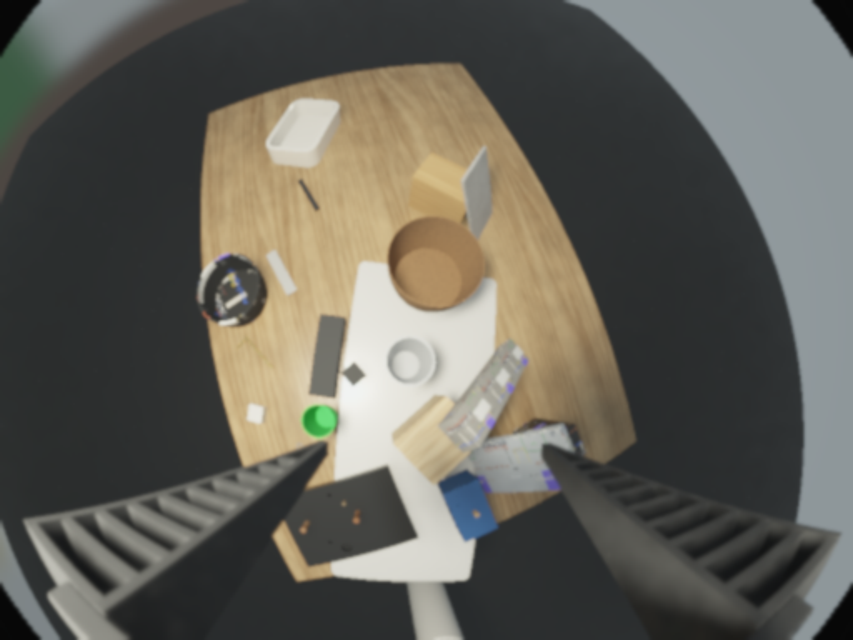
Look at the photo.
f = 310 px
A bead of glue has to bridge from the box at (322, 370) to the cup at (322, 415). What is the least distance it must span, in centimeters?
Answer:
around 1 cm
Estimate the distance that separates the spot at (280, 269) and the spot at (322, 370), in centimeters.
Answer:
around 19 cm
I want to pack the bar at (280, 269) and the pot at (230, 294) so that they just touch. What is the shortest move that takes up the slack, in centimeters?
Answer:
around 2 cm
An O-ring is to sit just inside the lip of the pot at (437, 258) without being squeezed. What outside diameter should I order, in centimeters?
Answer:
around 14 cm
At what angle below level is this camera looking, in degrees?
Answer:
around 75°
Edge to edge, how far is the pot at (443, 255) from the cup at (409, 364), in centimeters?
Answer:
around 4 cm
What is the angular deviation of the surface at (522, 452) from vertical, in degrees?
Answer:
around 32°
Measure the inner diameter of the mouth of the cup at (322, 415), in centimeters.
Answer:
around 4 cm
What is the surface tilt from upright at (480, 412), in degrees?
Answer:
around 55°
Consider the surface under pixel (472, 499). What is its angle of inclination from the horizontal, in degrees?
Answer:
around 0°
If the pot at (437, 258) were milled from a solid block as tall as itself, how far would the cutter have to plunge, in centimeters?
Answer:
around 8 cm
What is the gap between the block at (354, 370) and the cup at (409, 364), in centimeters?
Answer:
around 3 cm
